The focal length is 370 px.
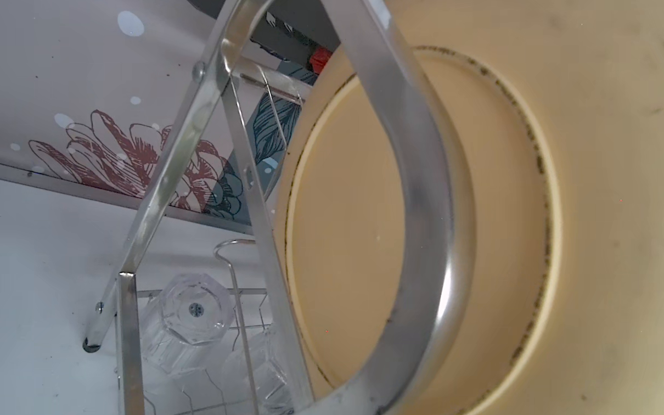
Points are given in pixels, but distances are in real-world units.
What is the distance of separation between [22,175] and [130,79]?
17.9cm

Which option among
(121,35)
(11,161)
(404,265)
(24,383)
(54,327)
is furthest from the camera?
(11,161)

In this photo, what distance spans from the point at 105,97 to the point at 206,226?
0.684ft

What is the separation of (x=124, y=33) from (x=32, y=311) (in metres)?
0.28

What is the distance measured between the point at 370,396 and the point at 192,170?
0.50m

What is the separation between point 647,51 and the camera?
0.264 feet

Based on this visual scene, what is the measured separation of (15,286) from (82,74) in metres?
0.22

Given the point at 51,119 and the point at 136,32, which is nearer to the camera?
the point at 136,32

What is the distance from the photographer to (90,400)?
1.126 feet

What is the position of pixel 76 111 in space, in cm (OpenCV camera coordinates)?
(-29.2, -10.1, 43.4)

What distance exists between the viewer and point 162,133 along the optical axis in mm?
481

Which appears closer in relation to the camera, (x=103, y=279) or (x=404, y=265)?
(x=404, y=265)

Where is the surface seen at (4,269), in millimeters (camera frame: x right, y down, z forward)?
(-330, 60, 368)

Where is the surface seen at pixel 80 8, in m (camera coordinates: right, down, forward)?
(-0.238, -0.174, 0.368)

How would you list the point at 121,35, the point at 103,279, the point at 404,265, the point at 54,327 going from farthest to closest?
the point at 103,279 → the point at 121,35 → the point at 54,327 → the point at 404,265

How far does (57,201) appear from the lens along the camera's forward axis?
1.450 feet

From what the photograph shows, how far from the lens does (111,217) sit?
0.47m

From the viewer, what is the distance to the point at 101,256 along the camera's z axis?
43.3cm

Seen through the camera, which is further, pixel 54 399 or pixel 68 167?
pixel 68 167

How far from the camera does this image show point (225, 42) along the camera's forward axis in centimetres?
18.6

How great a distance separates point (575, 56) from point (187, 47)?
411 millimetres

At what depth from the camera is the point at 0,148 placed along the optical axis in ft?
1.44

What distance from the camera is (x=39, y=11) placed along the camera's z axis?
361mm
